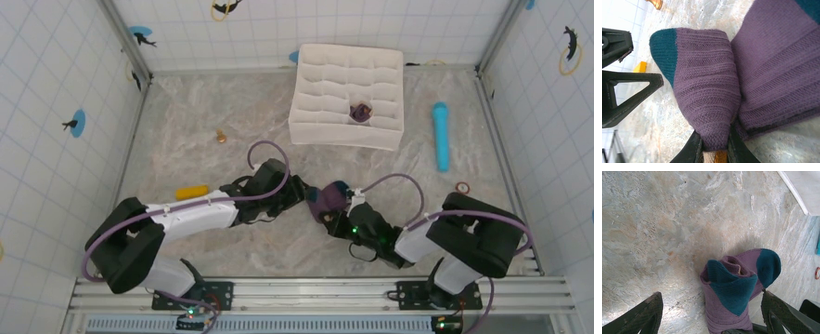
### Determine whether the socks at (704, 85) is positioned at a distance of less than 200 mm from the camera. Format: JSON
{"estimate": true}

### What's the distance from my viewpoint to the point at (666, 95) in millimetres? Format: JSON
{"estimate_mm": 224}

### Quick sanity check: the point at (744, 138) more than 38 mm out from the camera? Format: JSON
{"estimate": true}

### What's the as-the-crow-flies distance from the point at (801, 144) to the point at (744, 138) in millimetres? Format: JSON
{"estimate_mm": 33}

### The point at (801, 144) is how far from the camera in millimetres? Format: JSON
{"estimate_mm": 72}

